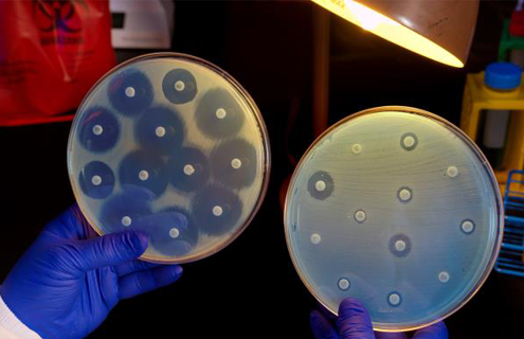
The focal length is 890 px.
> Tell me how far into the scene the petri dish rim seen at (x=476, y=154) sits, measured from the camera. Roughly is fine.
57 cm
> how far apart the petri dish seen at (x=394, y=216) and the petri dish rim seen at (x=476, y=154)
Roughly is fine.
7 cm
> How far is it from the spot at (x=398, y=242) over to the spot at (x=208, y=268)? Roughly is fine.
17 cm
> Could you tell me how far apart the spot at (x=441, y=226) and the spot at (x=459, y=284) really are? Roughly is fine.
4 cm
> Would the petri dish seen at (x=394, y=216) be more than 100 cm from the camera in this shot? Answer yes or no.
No
